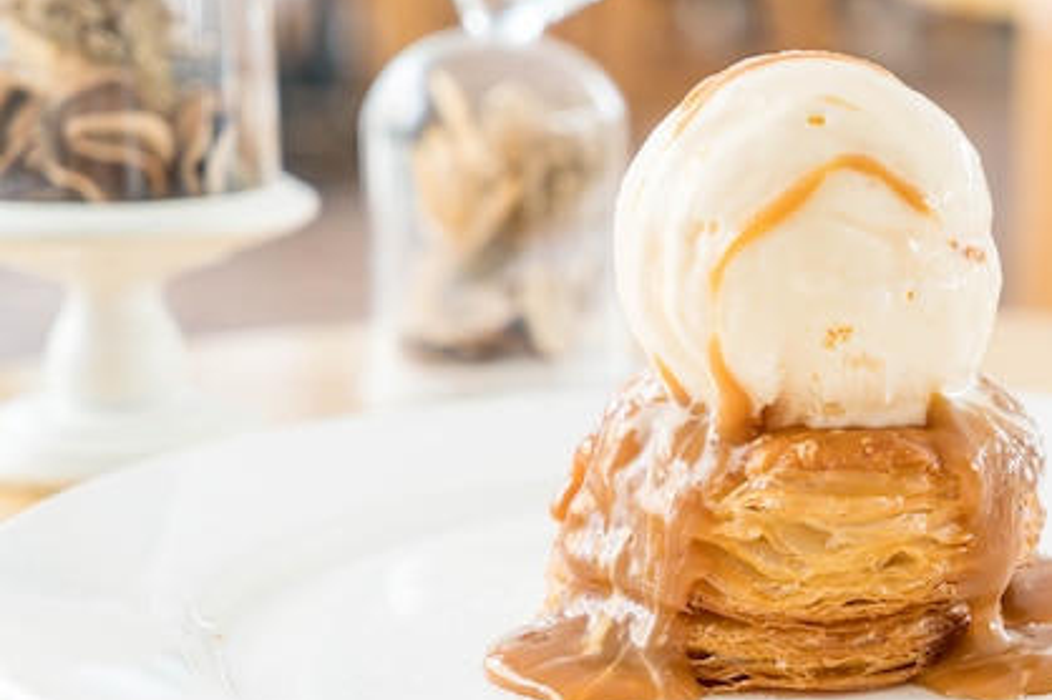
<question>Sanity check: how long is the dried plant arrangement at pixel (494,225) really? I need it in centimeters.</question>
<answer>6.3 centimeters</answer>
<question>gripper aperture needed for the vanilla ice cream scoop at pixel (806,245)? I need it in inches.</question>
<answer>2.5 inches</answer>
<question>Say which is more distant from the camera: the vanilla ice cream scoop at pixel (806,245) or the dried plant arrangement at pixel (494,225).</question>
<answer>the dried plant arrangement</answer>
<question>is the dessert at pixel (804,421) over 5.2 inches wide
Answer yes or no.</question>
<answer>no</answer>
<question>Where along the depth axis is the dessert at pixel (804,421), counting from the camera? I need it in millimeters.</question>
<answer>580 millimeters</answer>
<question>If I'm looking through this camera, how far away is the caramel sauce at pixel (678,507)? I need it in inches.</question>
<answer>22.4 inches</answer>
